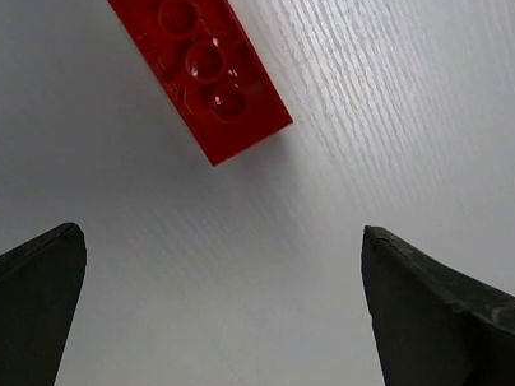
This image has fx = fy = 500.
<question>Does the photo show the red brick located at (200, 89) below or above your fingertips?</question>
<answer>above</answer>
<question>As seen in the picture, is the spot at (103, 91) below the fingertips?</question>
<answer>no</answer>
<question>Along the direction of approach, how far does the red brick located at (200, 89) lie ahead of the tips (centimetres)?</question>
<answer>4.4 centimetres</answer>
